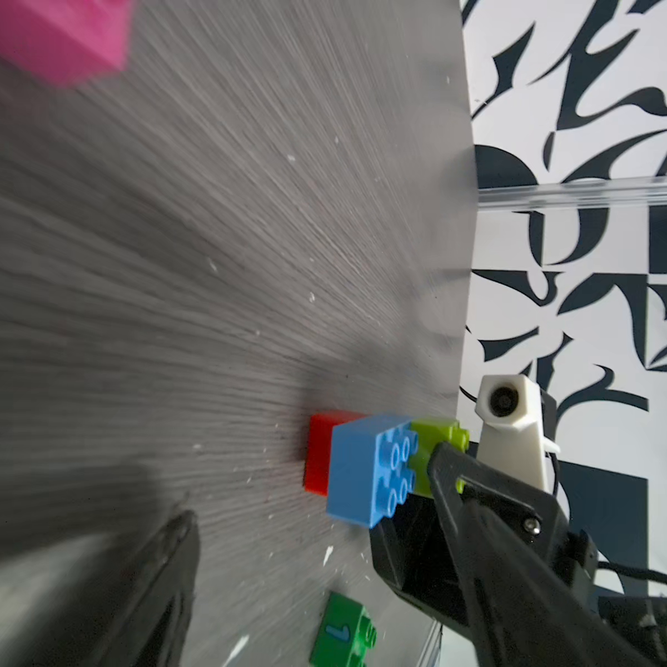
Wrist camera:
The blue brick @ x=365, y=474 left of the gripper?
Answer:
Nope.
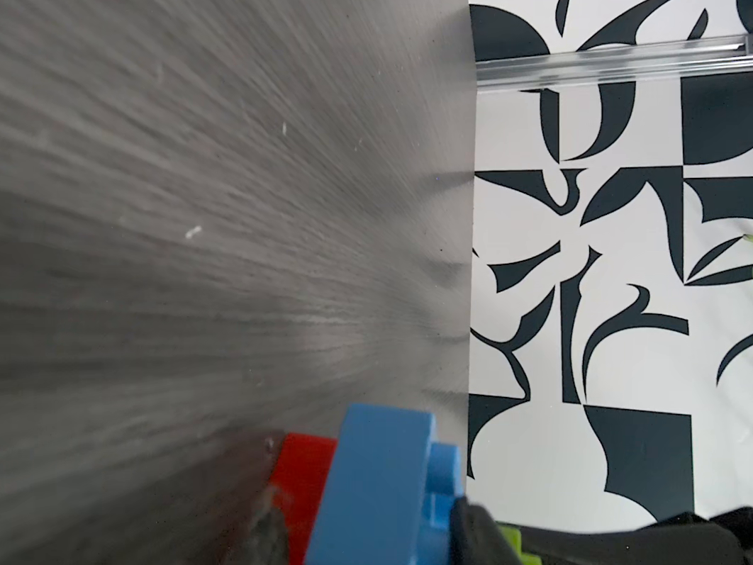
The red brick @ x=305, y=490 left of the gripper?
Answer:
Yep.
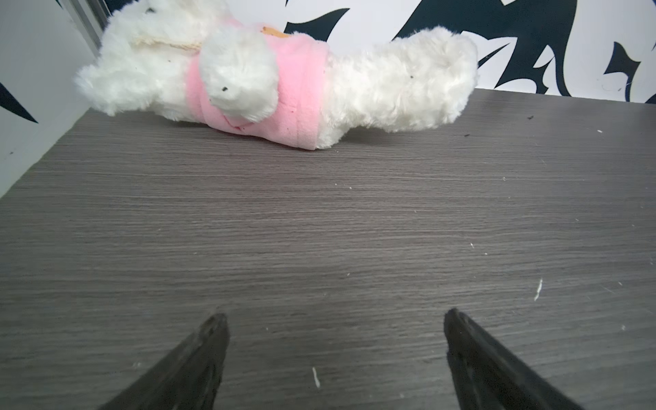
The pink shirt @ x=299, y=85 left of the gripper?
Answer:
Yep.
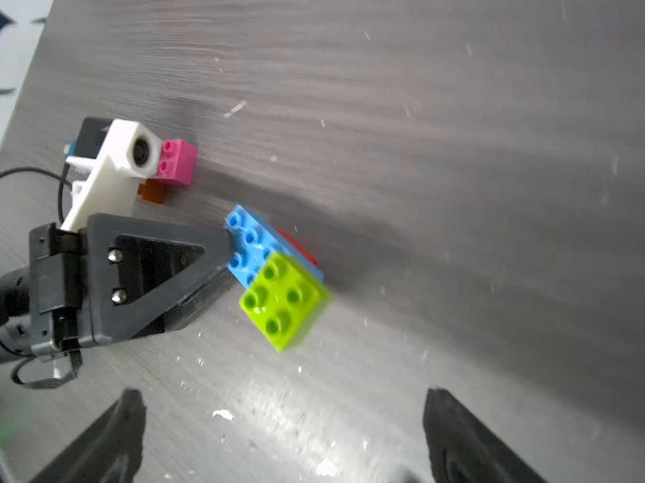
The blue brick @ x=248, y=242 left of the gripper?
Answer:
Yep.
